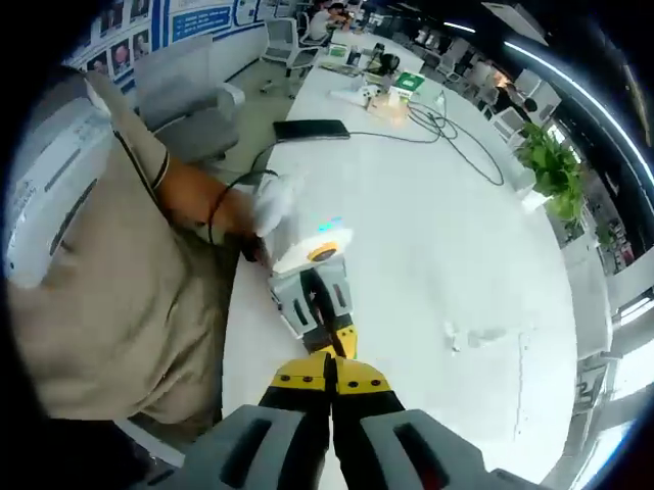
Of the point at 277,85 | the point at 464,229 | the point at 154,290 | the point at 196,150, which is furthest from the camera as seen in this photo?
the point at 277,85

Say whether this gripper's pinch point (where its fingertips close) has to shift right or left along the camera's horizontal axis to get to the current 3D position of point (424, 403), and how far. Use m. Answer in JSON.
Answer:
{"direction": "right", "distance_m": 0.118}

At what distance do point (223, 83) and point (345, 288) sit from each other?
1264 mm

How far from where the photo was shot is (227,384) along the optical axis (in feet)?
0.65

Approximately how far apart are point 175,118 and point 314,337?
1393mm

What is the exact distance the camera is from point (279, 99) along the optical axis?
1.72 m

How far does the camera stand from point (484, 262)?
0.39m

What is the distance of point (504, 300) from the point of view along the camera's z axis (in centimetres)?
36.2

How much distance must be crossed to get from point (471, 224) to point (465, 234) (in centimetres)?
4.8

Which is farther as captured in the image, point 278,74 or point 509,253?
point 278,74

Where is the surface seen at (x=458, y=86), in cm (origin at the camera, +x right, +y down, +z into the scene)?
(254.3, -346.1, 297.9)

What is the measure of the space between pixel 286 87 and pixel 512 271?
253.7cm

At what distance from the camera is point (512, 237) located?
46.8 cm

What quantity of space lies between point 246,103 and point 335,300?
87.19 inches

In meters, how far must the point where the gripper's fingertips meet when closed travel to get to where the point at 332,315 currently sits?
0.09

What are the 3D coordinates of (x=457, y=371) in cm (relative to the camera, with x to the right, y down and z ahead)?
(19.7, 19.5, 27.3)

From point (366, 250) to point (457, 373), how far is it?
256mm

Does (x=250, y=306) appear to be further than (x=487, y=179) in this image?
No

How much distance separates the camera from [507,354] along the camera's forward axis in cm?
30.8

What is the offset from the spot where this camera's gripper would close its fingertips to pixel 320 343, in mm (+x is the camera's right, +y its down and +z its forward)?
(-27, 32, 65)

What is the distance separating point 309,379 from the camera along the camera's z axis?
0.257 ft

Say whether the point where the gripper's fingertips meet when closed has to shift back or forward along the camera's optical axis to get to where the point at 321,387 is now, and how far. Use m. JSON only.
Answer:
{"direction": "back", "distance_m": 0.056}

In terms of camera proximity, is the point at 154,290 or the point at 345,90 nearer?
the point at 154,290

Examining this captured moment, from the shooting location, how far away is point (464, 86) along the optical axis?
9.501ft

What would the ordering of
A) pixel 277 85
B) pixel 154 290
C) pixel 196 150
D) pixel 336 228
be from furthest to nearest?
pixel 277 85 → pixel 196 150 → pixel 154 290 → pixel 336 228

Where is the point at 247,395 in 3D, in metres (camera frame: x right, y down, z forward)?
(-0.105, 0.170, 0.199)

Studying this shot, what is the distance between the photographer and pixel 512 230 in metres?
0.48
